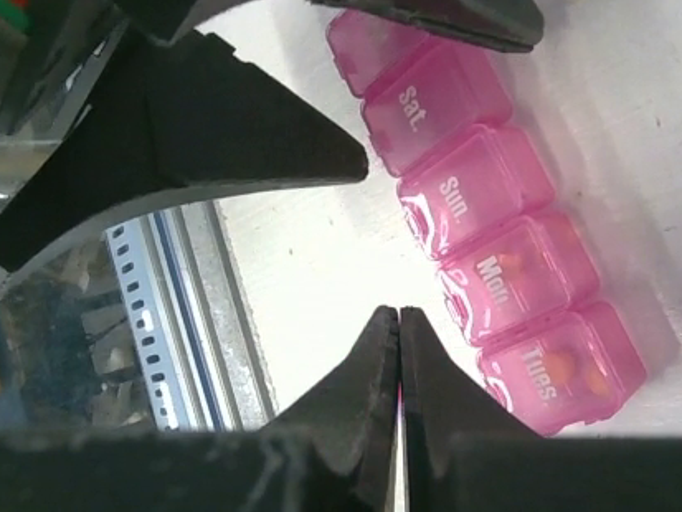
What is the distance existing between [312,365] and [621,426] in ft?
0.443

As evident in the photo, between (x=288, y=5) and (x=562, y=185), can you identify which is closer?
(x=562, y=185)

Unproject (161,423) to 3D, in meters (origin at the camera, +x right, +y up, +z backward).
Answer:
(-0.105, -0.099, -0.392)

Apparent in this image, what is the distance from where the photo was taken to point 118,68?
0.567ft

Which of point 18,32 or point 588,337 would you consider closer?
point 18,32

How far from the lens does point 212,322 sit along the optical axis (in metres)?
0.338

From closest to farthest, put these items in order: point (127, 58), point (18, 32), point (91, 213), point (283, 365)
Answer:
1. point (18, 32)
2. point (91, 213)
3. point (127, 58)
4. point (283, 365)

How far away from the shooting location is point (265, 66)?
0.267m

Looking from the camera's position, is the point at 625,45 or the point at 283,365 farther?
the point at 283,365

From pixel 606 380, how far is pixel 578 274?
0.092ft

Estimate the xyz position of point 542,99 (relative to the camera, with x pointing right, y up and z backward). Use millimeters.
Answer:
(59, 46, -182)

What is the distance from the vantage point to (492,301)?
0.588ft

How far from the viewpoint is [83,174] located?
158 millimetres

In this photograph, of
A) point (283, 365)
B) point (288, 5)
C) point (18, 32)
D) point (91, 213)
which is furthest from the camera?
point (283, 365)

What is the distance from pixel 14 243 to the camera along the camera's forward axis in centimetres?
14.5

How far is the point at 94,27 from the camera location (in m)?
0.107

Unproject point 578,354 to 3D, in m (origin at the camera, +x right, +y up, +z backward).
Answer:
(0.062, -0.026, -0.162)

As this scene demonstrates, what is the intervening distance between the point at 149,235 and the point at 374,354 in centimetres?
27.8

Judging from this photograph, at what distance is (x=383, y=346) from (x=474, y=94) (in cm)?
9.0

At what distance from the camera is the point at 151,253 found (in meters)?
0.366

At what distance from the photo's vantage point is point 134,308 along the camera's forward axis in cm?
39.0

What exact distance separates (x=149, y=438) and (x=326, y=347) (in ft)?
0.774
